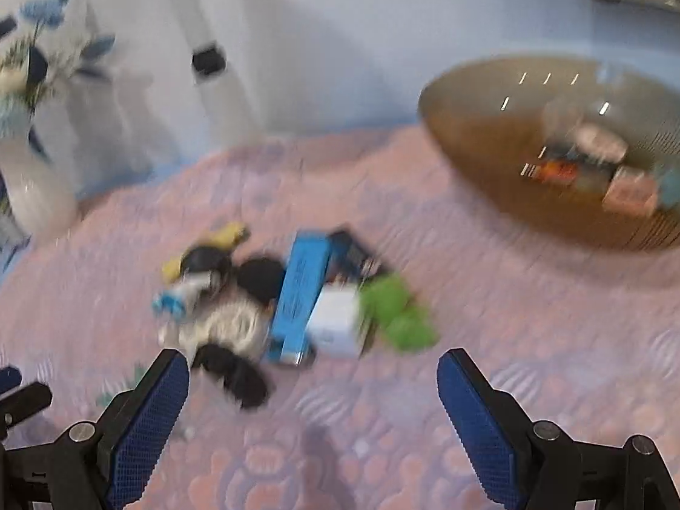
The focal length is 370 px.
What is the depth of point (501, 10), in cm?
31.0
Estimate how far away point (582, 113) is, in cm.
26.6
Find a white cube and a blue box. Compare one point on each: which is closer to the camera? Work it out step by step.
White cube: at (335, 325), depth ≈ 18.8 cm
Blue box: at (303, 295), depth ≈ 21.5 cm
Compare the depths: 18.8 < 21.5
Answer: white cube
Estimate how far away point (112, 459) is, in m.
0.060
